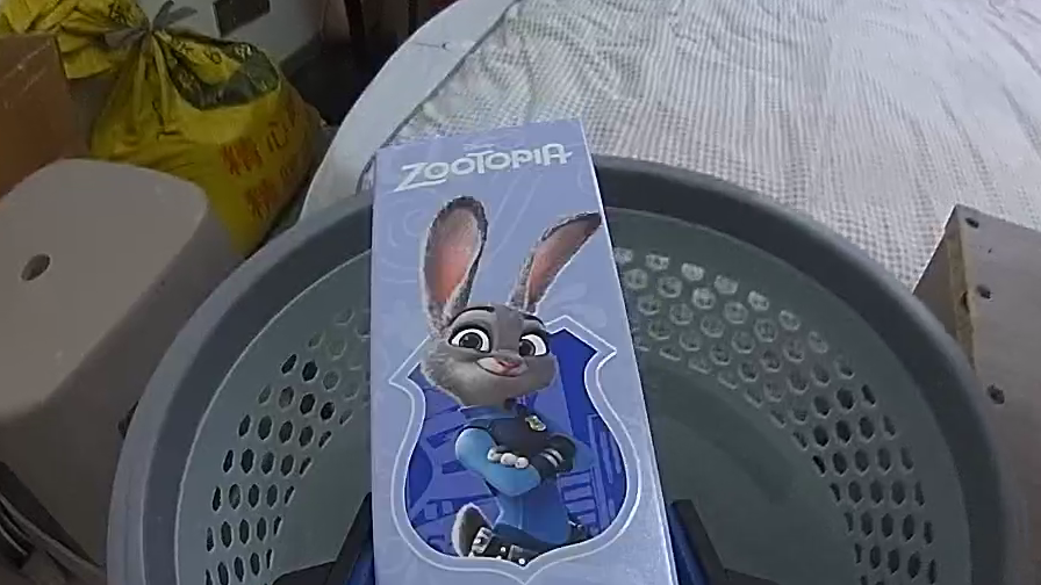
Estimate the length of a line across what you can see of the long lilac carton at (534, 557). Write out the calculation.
Actual size: about 4.3 cm
Edges: (376, 577), (669, 541)
Size in the image = sqrt((669 - 376)^2 + (577 - 541)^2) = 295 px
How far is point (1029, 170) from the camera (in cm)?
48.3
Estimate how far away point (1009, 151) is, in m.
0.50
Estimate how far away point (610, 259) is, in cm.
12.5
